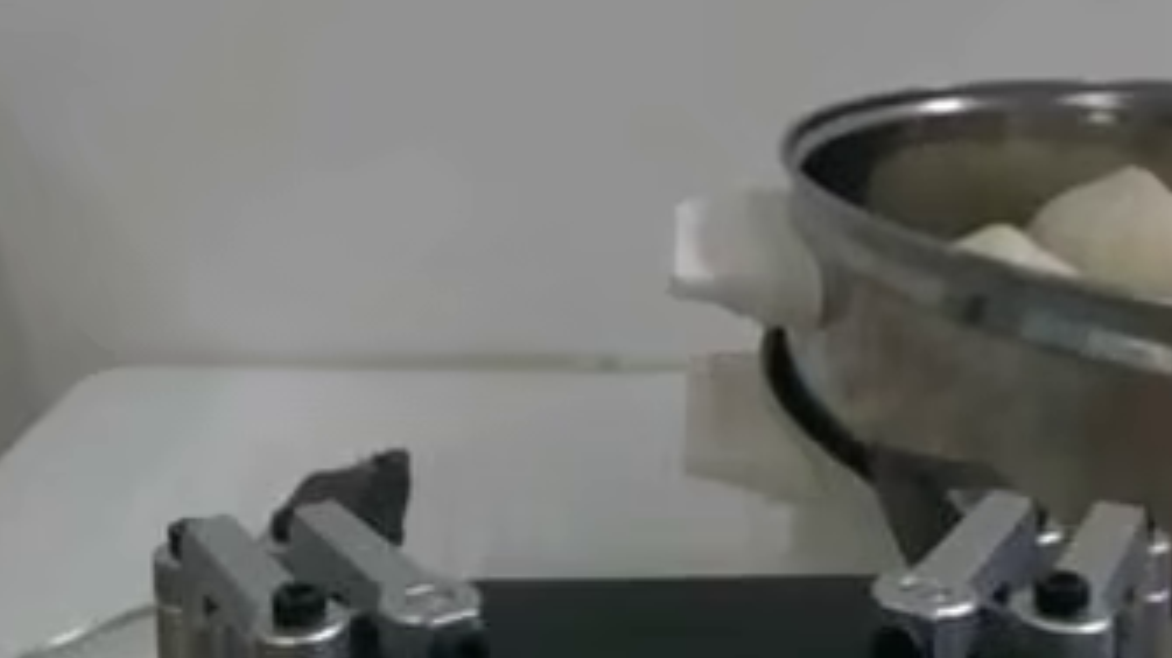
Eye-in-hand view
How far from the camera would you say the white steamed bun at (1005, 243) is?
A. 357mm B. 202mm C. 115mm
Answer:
A. 357mm
